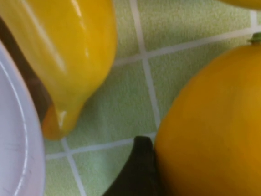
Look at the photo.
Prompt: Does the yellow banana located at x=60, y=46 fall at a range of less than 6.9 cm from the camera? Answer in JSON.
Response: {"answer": false}

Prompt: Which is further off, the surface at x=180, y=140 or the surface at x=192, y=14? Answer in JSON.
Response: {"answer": "surface at x=192, y=14"}

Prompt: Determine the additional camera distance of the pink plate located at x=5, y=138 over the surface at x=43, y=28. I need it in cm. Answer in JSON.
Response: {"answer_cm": 4.1}

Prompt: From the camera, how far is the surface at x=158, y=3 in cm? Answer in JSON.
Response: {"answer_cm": 11.0}

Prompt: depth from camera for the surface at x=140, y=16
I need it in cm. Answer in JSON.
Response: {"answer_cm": 11.2}

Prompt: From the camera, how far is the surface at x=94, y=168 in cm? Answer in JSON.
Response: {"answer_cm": 13.8}

